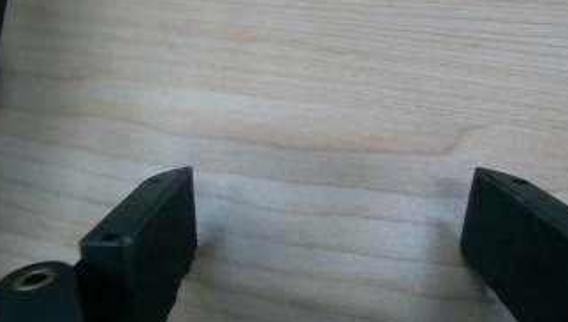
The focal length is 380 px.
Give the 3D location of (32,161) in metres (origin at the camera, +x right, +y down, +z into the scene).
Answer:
(-0.079, 0.000, 0.122)

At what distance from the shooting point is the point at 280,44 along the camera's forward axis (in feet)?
0.470

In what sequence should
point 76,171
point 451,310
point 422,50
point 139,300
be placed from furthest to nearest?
point 422,50 > point 76,171 > point 451,310 > point 139,300

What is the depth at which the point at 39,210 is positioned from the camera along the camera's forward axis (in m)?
0.113

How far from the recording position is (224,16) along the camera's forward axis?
0.152 meters

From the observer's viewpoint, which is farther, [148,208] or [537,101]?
[537,101]

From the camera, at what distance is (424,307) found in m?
0.094

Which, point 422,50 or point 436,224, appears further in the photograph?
point 422,50

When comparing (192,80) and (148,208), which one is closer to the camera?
(148,208)

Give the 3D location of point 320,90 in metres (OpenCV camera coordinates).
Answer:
(0.013, -0.024, 0.131)

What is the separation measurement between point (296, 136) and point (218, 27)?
0.194ft

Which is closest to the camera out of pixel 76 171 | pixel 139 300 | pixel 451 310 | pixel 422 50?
pixel 139 300

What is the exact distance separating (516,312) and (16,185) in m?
0.136

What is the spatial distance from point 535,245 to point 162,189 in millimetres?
72

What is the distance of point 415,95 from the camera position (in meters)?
0.129

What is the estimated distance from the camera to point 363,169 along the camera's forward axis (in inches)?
4.53

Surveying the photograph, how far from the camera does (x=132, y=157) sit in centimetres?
12.1

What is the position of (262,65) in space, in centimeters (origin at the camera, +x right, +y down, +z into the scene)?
(-0.7, -3.4, 13.8)

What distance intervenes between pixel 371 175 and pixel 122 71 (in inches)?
3.77

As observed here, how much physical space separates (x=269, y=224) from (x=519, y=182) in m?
0.062

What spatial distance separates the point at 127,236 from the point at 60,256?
5.8 cm

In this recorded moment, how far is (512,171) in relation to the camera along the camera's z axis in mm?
113

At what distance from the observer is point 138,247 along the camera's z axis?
6.4 cm
